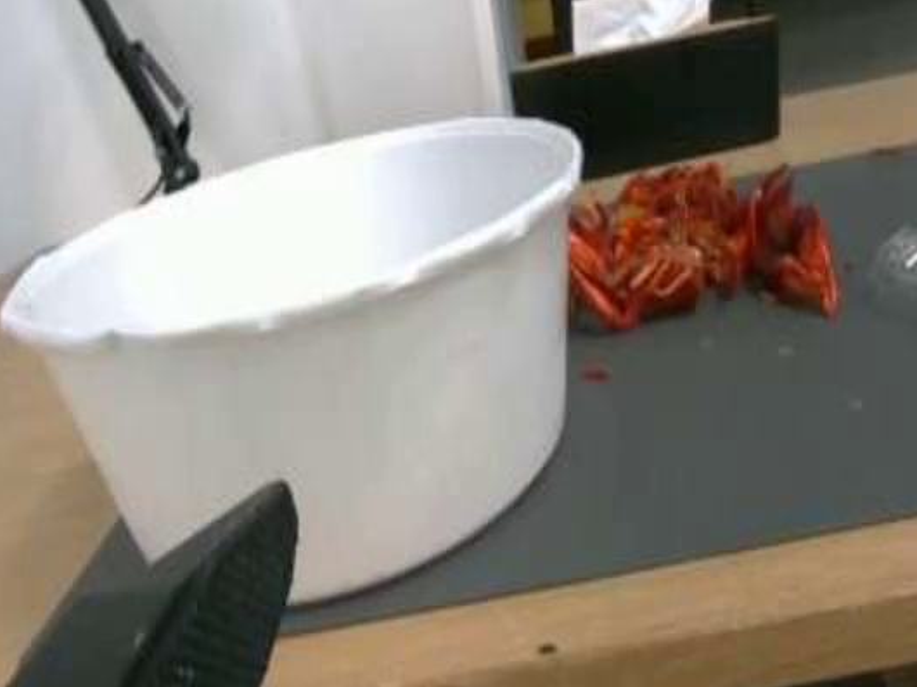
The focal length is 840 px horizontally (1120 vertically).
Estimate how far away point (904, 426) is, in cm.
33.3
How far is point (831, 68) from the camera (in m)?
2.774
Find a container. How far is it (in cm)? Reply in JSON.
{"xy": [331, 322], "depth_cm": 25.6}
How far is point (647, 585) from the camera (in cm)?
28.5
